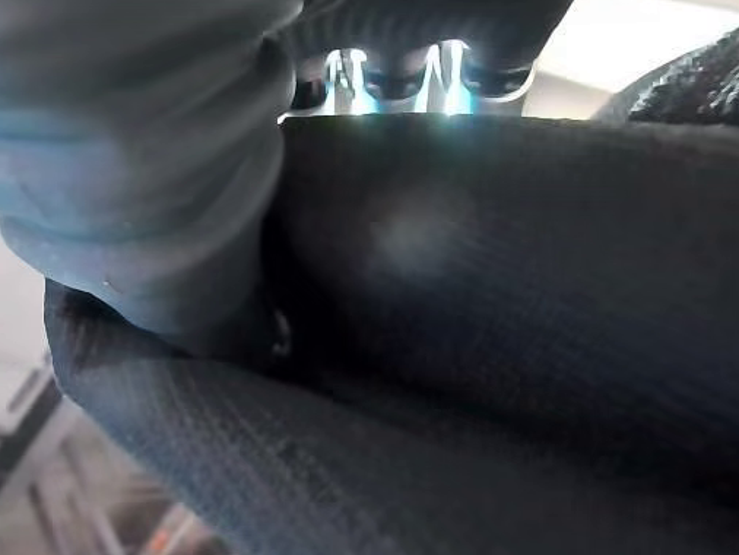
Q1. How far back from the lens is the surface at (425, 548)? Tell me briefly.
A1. Depth: 4.9 centimetres.

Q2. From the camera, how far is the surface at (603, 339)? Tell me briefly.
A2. Looks like 6.7 centimetres.

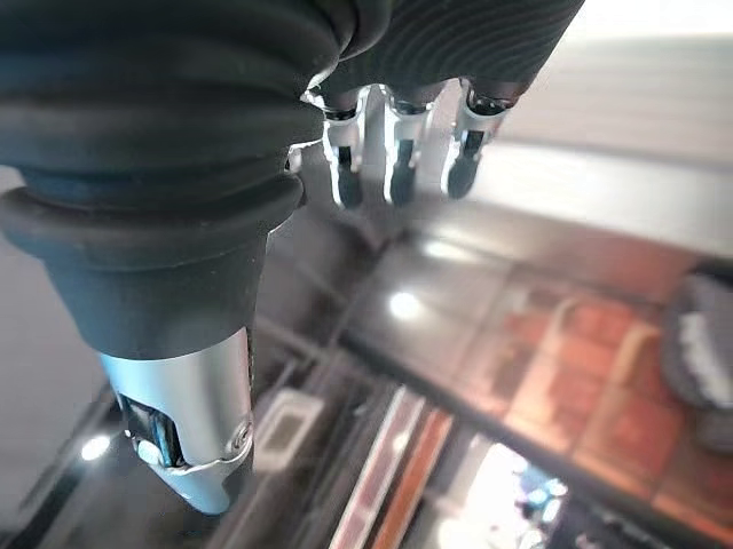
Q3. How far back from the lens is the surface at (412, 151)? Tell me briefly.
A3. Depth: 15.9 centimetres.

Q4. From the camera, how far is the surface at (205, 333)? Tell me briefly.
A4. Looks like 6.4 centimetres.

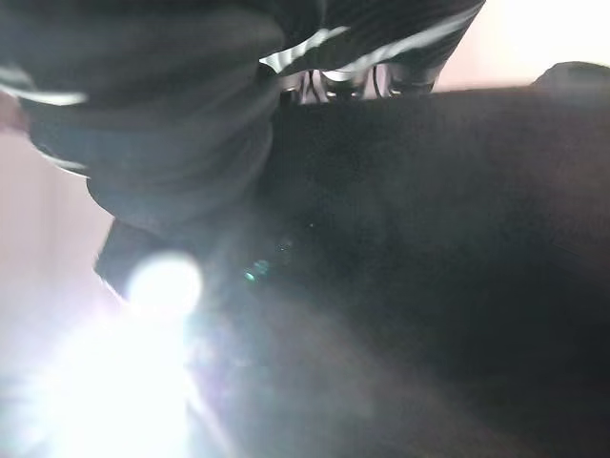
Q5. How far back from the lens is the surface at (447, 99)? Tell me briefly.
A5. Depth: 8.2 centimetres.

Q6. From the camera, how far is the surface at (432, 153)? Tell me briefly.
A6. Looks like 8.0 centimetres.

